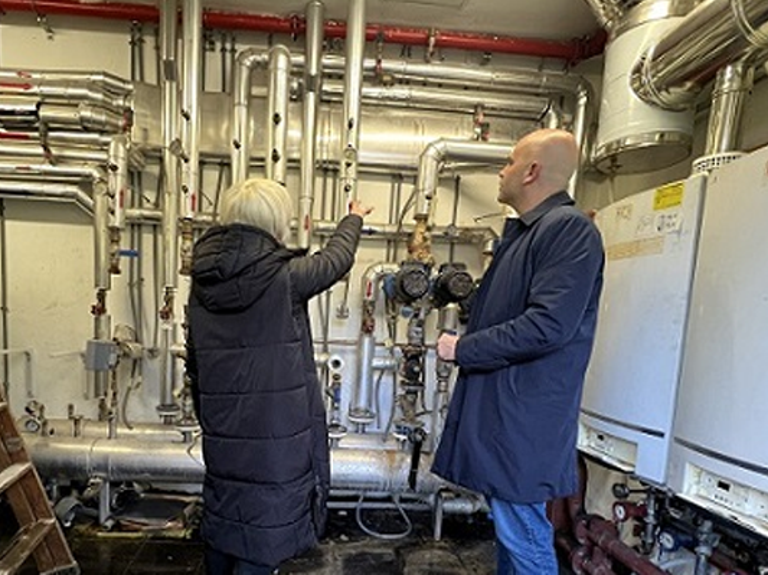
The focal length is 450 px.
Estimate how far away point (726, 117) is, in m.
1.50
